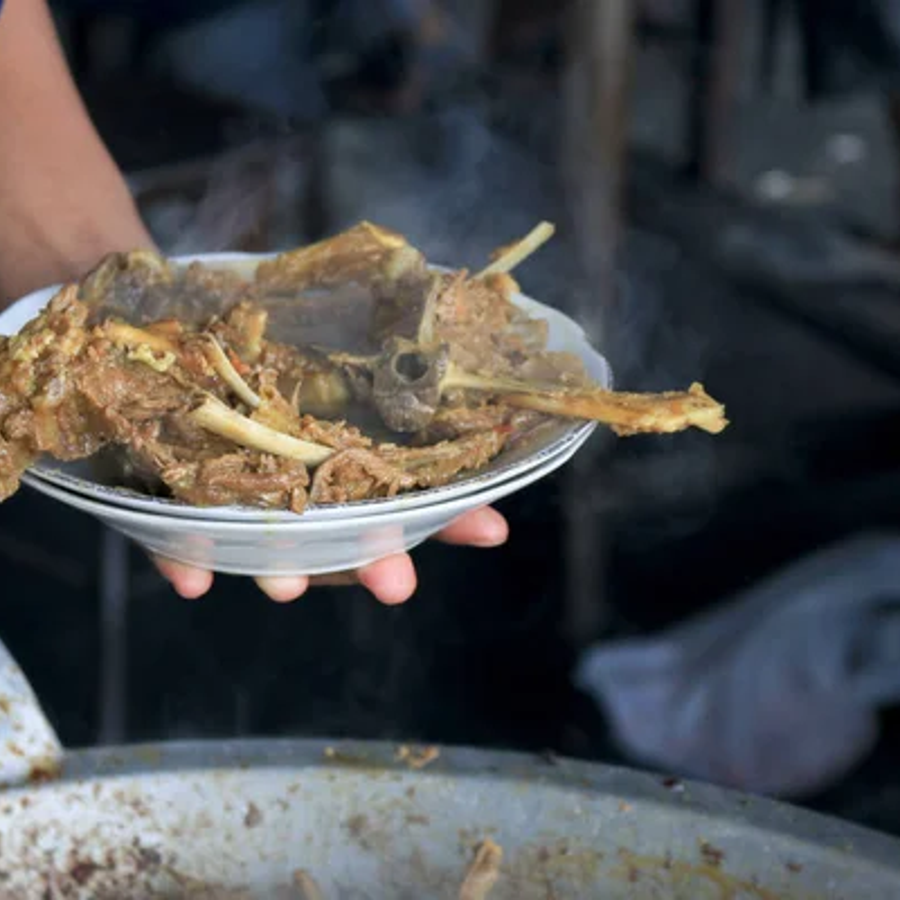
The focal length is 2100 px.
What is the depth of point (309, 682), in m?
1.546
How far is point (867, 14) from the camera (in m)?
1.936
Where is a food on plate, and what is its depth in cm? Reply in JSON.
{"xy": [289, 379], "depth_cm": 74.3}
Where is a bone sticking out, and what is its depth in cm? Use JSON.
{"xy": [631, 410], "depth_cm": 70.2}
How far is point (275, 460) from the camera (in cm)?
68.7
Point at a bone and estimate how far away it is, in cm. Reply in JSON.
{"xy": [439, 374], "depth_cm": 72.3}
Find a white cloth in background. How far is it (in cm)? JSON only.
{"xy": [772, 673], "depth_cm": 143.0}
